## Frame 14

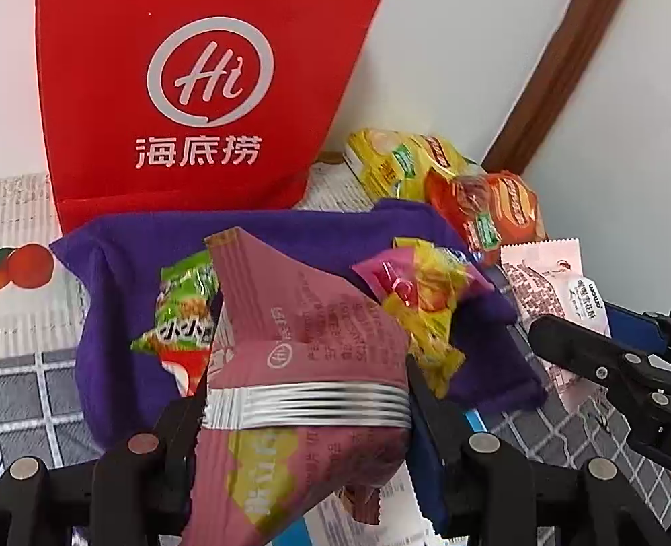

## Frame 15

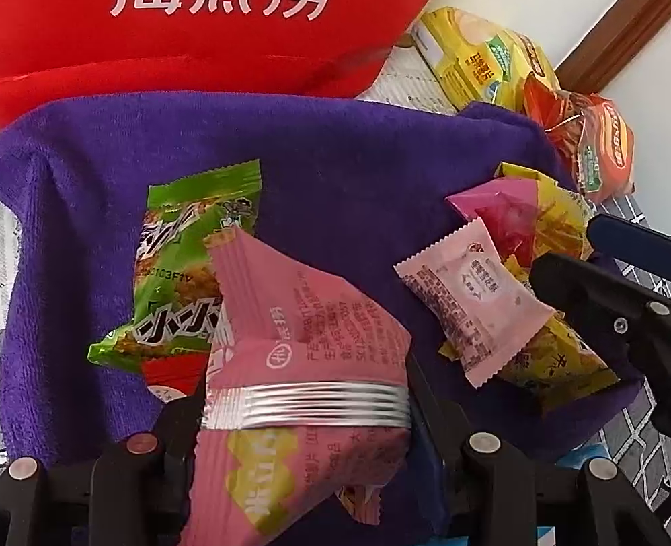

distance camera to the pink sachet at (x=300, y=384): 8 cm
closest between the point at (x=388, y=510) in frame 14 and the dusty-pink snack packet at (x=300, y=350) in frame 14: the dusty-pink snack packet at (x=300, y=350) in frame 14
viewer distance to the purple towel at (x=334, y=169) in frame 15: 22 cm
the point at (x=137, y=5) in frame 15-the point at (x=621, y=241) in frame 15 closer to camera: the point at (x=137, y=5) in frame 15
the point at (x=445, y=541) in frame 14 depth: 19 cm
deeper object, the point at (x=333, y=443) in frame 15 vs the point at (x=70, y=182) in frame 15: the point at (x=70, y=182) in frame 15
